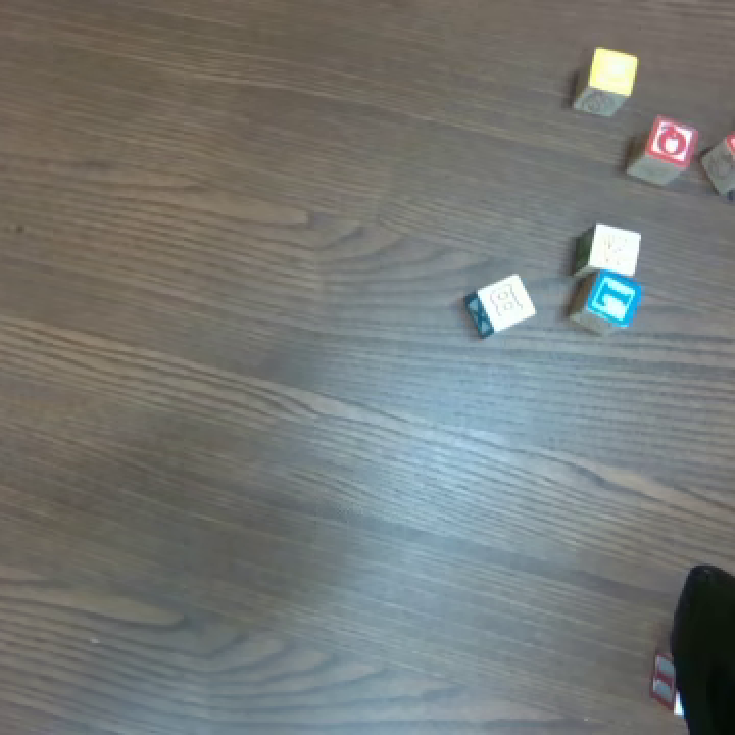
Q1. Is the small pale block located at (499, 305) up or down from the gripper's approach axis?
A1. down

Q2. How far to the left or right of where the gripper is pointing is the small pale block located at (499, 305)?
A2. 117 mm to the right

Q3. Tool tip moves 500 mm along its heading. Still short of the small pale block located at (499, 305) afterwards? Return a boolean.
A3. false

